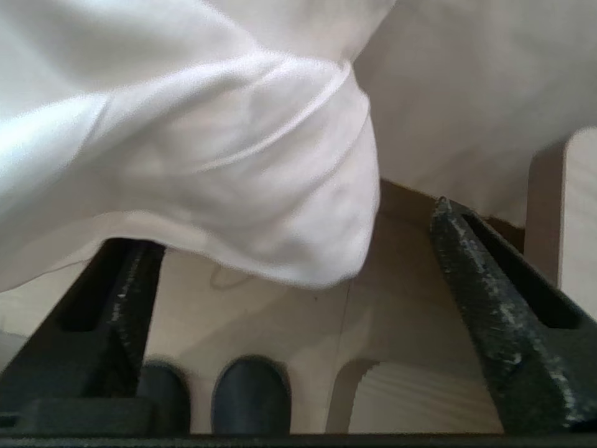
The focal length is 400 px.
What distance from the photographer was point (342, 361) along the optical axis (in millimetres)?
694

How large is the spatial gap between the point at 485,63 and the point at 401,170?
116 millimetres

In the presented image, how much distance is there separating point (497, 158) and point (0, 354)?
658mm

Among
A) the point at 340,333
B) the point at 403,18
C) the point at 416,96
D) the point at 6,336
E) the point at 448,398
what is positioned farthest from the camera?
the point at 340,333

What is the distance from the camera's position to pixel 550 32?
199 mm

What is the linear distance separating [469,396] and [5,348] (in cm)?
60.0

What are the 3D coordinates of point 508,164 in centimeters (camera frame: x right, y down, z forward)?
(14.3, -4.0, 28.7)

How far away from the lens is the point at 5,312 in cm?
55.8

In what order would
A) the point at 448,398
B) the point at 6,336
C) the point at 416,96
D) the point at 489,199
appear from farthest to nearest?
the point at 6,336 → the point at 448,398 → the point at 489,199 → the point at 416,96

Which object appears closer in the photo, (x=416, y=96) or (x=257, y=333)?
(x=416, y=96)

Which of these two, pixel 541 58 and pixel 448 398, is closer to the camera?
pixel 541 58

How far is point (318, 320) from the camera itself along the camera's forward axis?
69.5cm

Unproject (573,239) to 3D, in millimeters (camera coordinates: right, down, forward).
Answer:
(129, 8, 199)

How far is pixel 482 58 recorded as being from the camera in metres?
0.214

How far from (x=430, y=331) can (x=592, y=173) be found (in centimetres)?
59.2

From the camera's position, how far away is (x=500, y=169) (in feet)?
0.963

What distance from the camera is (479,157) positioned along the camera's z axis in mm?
284

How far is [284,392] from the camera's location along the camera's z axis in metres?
0.618

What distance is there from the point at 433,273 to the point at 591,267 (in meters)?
0.589

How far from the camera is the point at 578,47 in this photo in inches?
8.00

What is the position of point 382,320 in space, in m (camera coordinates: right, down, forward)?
(0.148, 0.171, 0.730)

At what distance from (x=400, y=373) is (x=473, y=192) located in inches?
11.35

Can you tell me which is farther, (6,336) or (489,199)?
(6,336)
